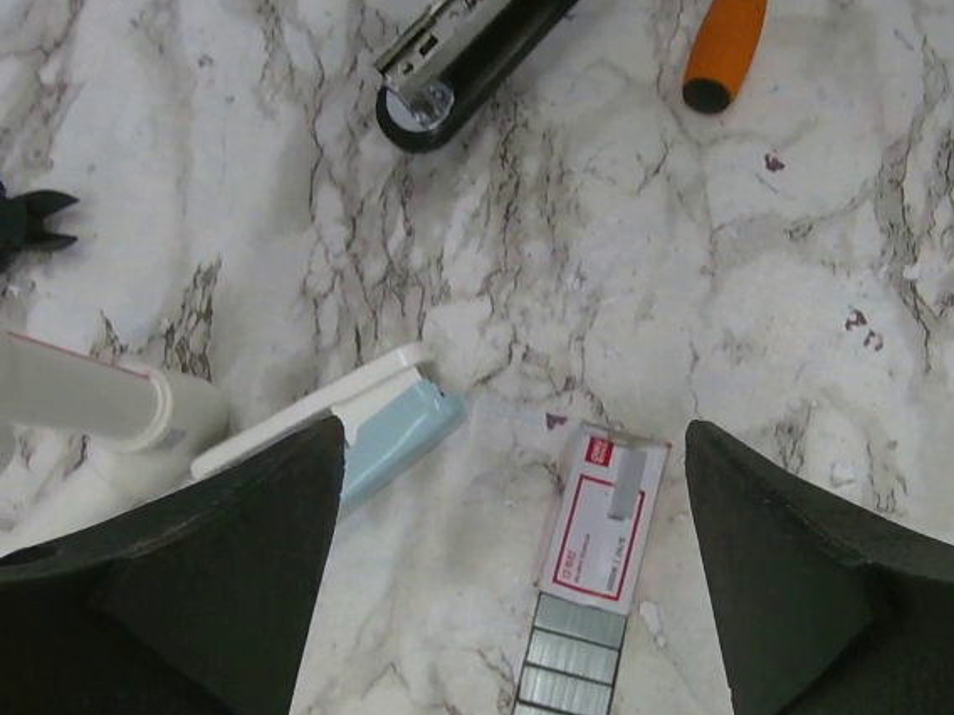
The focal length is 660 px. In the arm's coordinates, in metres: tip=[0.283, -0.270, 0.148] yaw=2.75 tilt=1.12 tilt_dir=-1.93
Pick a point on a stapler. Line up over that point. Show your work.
Stapler: at (472, 36)
Going straight down, the gripper lands at: (545, 474)
Error right in the picture ≈ -0.021 m
Error up in the picture ≈ 0.144 m
Picture right, in the arm's axes = (cos(yaw), sin(yaw)) = (cos(2.75), sin(2.75)) = (-0.924, 0.382)
Picture up, in the arm's axes = (-sin(yaw), cos(yaw)) = (-0.382, -0.924)
Move = error right × picture right + error up × picture up = -0.021 × (-0.924, 0.382) + 0.144 × (-0.382, -0.924) = (-0.036, -0.141) m
Goal = tip + move = (0.283, -0.270) + (-0.036, -0.141) = (0.247, -0.411) m
Distance to move = √((-0.036)² + (-0.141)²) = 0.146 m
Lined up before the move (within 0.02 m)? 0.146 ≥ 0.02, so no
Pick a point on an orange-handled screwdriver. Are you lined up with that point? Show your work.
Orange-handled screwdriver: at (726, 44)
Going straight down, the gripper lands at: (545, 474)
Error right in the picture ≈ 0.079 m
Error up in the picture ≈ 0.180 m
Picture right, in the arm's axes = (cos(yaw), sin(yaw)) = (cos(2.75), sin(2.75)) = (-0.924, 0.382)
Picture up, in the arm's axes = (-sin(yaw), cos(yaw)) = (-0.382, -0.924)
Move = error right × picture right + error up × picture up = 0.079 × (-0.924, 0.382) + 0.180 × (-0.382, -0.924) = (-0.142, -0.136) m
Goal = tip + move = (0.283, -0.270) + (-0.142, -0.136) = (0.141, -0.406) m
Distance to move = √((-0.142)² + (-0.136)²) = 0.197 m
Lined up (within 0.02 m)? 0.197 ≥ 0.02, so no
